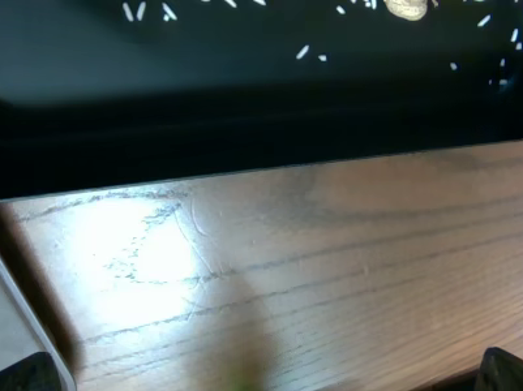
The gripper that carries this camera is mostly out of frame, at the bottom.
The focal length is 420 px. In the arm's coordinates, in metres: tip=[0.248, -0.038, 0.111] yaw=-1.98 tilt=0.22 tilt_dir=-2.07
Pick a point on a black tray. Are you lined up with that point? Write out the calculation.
Black tray: at (30, 97)
Where the gripper would land: (203, 193)
Offset right in the picture ≈ -0.068 m
Offset up in the picture ≈ 0.048 m
Picture right, in the arm's axes = (cos(yaw), sin(yaw)) = (cos(-1.98), sin(-1.98)) = (-0.398, -0.917)
Picture up, in the arm's axes = (-sin(yaw), cos(yaw)) = (0.917, -0.398)
Move = offset right * picture right + offset up * picture up = -0.068 * (-0.398, -0.917) + 0.048 * (0.917, -0.398) = (0.071, 0.043) m
Target = tip + move = (0.248, -0.038) + (0.071, 0.043) = (0.319, 0.005) m
Distance to move = sqrt(0.071^2 + 0.043^2) = 0.083 m
Lined up (within 0.02 m)? 0.083 >= 0.02, so no
